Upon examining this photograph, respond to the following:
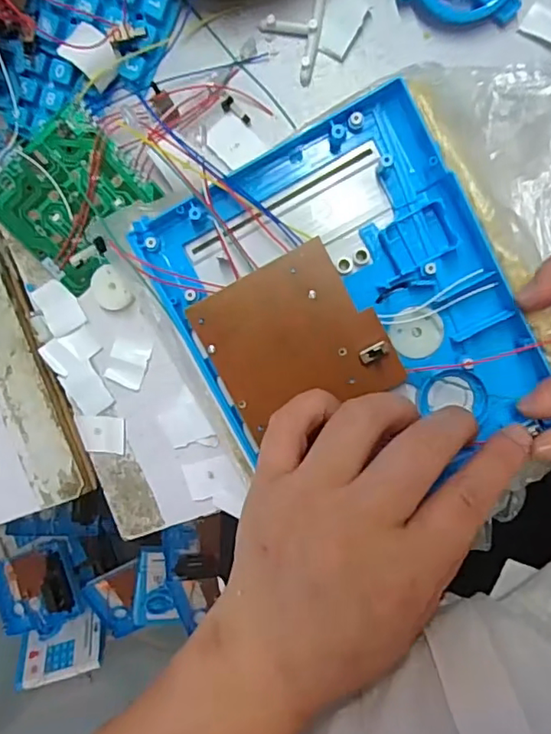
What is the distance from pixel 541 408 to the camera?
0.226m

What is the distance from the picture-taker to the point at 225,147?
11.03 inches

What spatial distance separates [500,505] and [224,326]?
0.157 meters

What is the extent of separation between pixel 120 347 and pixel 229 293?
0.280 ft

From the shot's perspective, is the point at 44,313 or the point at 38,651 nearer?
the point at 44,313

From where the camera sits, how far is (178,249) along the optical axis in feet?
0.827

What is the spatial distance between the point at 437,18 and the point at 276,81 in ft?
0.264

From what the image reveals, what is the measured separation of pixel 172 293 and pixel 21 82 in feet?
0.458

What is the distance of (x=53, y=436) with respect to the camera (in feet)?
0.964

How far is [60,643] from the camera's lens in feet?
3.293

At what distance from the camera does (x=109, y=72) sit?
0.891 ft

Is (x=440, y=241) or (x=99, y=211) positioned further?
(x=99, y=211)

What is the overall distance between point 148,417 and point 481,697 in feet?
0.651

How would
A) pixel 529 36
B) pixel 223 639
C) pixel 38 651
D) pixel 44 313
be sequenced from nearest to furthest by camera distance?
pixel 223 639, pixel 529 36, pixel 44 313, pixel 38 651

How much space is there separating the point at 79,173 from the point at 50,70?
5.4 centimetres

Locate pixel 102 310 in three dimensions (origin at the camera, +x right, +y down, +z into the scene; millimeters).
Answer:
(-92, -30, 297)

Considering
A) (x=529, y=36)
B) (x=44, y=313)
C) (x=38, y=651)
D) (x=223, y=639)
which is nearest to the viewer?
(x=223, y=639)

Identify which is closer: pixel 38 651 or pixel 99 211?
pixel 99 211

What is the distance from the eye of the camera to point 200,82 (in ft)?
0.914

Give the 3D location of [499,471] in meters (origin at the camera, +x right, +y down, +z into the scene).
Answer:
(0.086, 0.040, 0.214)

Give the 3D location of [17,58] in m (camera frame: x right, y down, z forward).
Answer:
(-0.129, -0.154, 0.278)

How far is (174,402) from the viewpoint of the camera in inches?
11.80

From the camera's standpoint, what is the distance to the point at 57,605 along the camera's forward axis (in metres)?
0.955
